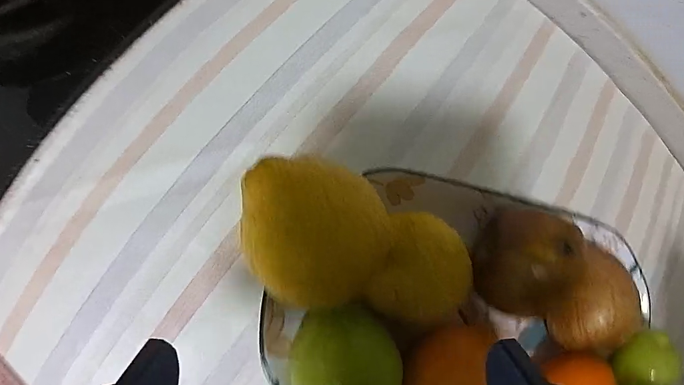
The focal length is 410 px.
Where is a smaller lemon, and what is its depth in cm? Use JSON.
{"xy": [424, 267], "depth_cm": 18.2}
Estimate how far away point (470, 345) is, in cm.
18.6
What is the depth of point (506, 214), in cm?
20.8
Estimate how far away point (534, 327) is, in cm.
24.1
